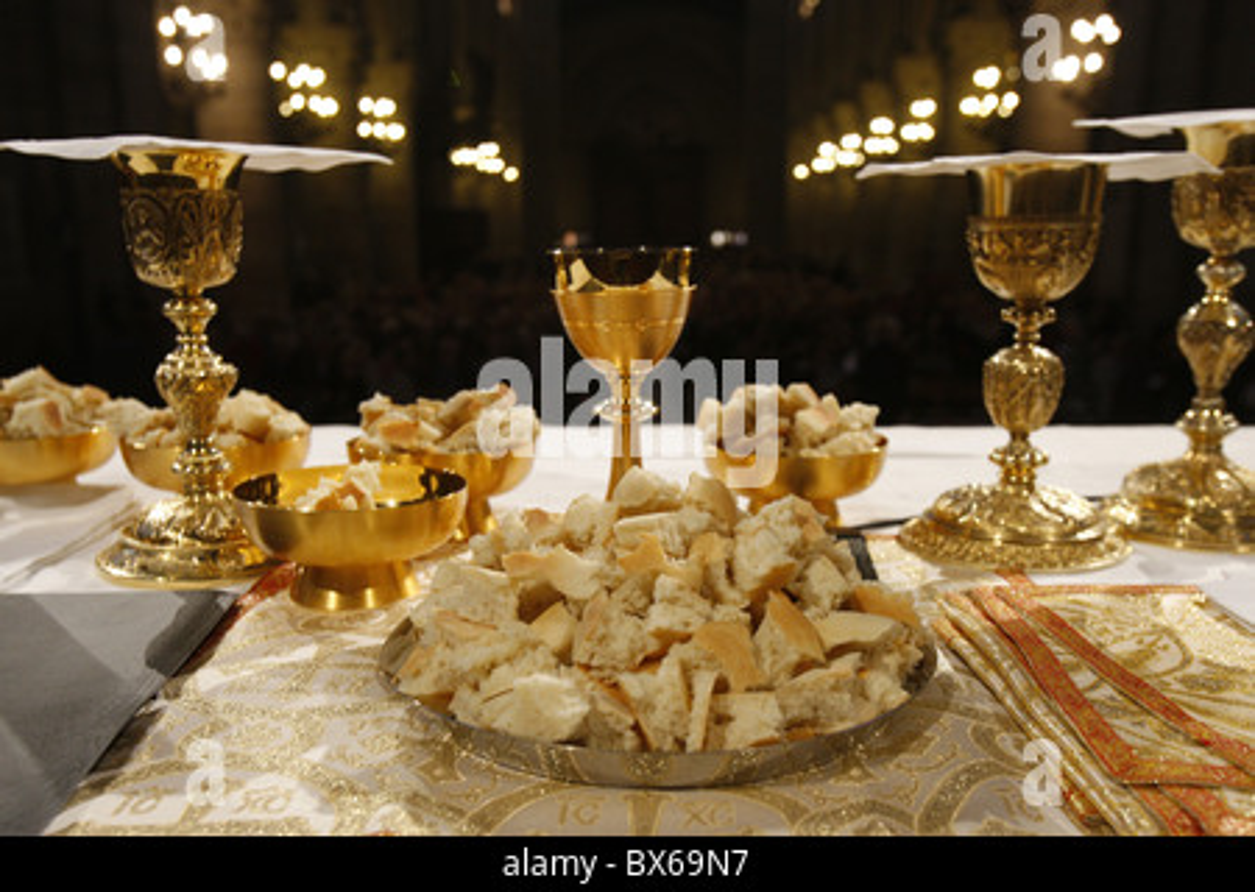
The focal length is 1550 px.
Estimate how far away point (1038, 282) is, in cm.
119.0
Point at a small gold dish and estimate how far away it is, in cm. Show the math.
Pixel: (352, 533)
Endpoints: (249, 536), (455, 528)
Size in the image = √((455 − 249)² + (536 − 528)²) = 206 px
True size ≈ 13.7 cm
Depth = focal length × true size ÷ size in the image = 1550 × 13.7 ÷ 206 = 103.1 cm
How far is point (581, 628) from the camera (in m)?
0.823
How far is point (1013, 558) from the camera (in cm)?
115.3
